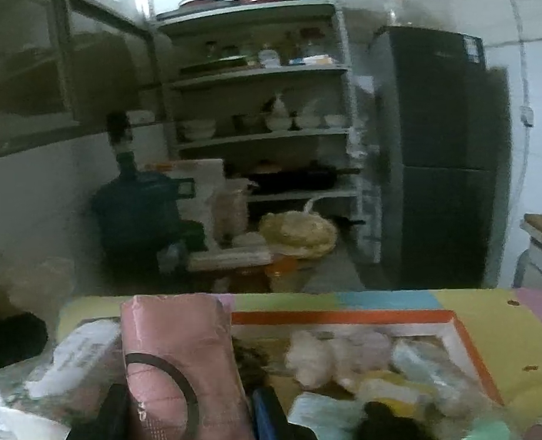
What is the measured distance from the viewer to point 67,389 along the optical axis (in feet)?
0.689

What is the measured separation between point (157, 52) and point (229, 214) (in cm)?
120.5

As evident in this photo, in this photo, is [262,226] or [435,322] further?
[262,226]

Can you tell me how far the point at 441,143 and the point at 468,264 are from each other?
727 millimetres

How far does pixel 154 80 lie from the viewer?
76.01 inches

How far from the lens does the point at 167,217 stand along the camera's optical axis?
1.048m

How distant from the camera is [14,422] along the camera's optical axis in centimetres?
19.0

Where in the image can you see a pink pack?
(197, 415)

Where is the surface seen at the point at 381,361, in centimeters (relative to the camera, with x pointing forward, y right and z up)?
(26.6, 9.2, -10.7)

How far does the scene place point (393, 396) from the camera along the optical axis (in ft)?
0.667

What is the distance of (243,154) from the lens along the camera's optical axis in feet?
7.091

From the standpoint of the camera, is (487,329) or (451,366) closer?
(451,366)

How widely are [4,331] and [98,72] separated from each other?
1.543m

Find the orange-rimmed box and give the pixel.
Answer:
(467,347)

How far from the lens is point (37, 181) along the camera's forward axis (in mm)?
760

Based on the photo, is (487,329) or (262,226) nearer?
(487,329)

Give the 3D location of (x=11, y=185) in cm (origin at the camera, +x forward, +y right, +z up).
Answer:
(66.0, -56.3, 10.7)

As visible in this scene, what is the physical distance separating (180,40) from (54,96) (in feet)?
4.185

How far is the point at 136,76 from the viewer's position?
1.773 metres
